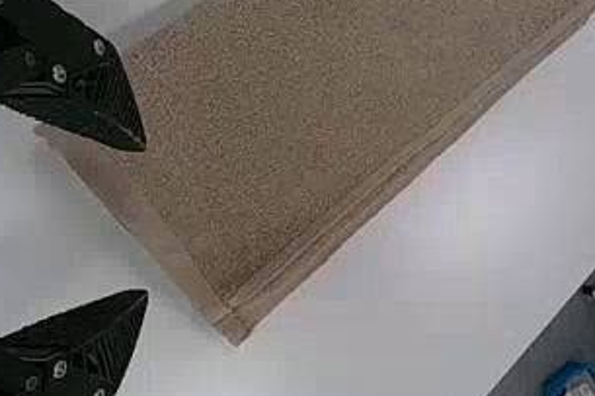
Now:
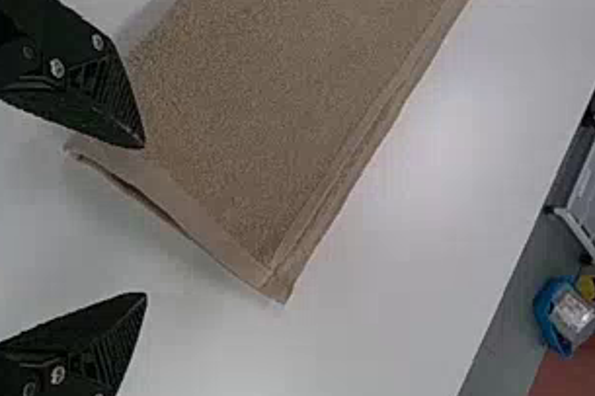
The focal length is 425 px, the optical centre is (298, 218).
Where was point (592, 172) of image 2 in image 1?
out of view
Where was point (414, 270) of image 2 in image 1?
[398, 340]
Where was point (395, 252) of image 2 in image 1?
[380, 317]
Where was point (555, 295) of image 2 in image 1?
[570, 380]
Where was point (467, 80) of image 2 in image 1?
[514, 150]
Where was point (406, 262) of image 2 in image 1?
[391, 330]
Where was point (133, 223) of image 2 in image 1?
[96, 221]
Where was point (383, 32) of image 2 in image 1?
[430, 78]
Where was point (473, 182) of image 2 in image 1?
[491, 261]
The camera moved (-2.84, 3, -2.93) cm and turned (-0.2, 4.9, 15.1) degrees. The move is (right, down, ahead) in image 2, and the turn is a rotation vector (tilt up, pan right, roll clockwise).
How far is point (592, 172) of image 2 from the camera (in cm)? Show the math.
Match in image 1: out of view, so can't triangulate
Depth ≈ 190.1 cm
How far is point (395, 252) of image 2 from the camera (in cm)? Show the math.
Match in image 1: (380, 317)
Lens distortion: small
With the camera's turn undone = (380, 317) rotated by (0.2, -4.9, -15.1) degrees = (365, 294)
Parallax in y = 294 - 252 = 42 px
Pixels from centre = 294 - 218 = 76 px
Depth = (focal length · move down - pixels from centre · move ahead) / parallax = (425 · 3 - 76 · (-2.93)) / 42 = (1275 - (-222.68)) / 42 = 1497.68 / 42 = 35.7 cm
